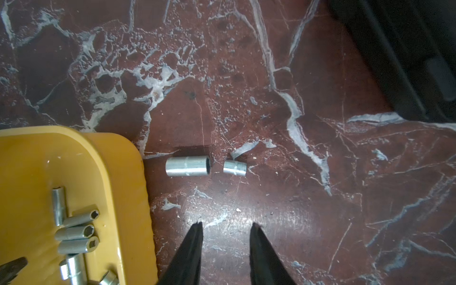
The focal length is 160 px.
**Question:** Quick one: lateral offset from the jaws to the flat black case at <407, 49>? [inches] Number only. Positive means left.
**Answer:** -4.9

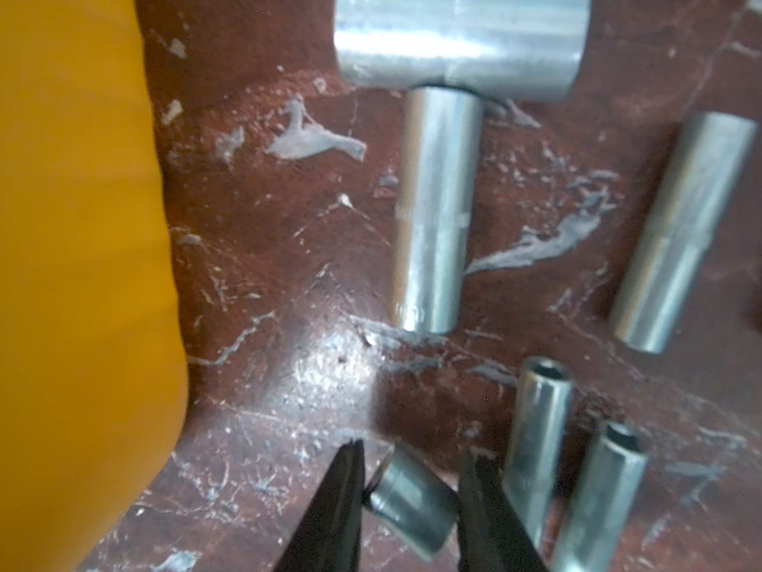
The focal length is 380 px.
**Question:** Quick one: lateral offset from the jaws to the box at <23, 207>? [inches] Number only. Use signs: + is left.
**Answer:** +2.7

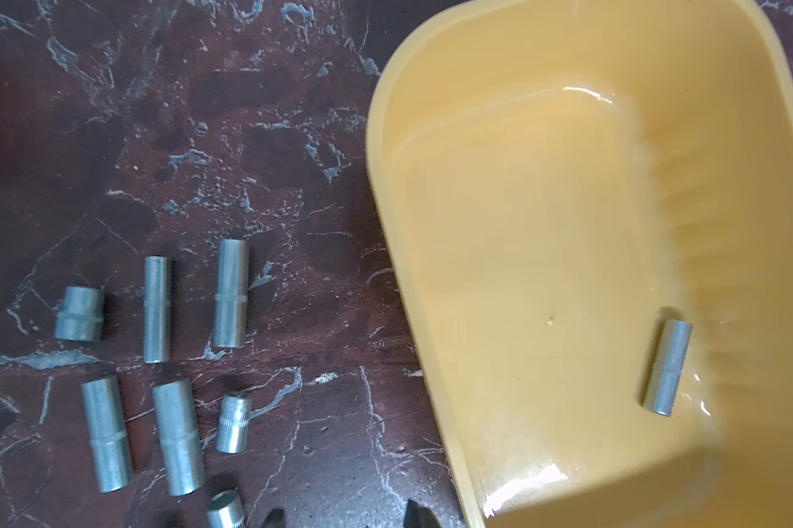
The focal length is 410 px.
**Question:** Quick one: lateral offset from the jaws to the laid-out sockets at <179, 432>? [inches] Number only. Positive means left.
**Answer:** +3.0

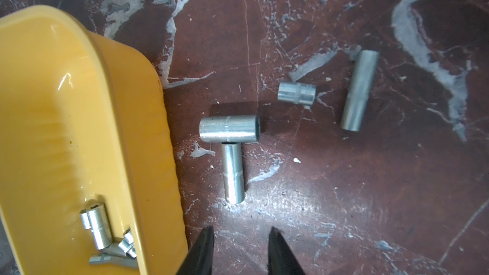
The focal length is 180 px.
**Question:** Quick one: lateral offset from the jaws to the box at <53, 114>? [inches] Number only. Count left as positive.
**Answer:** +8.4

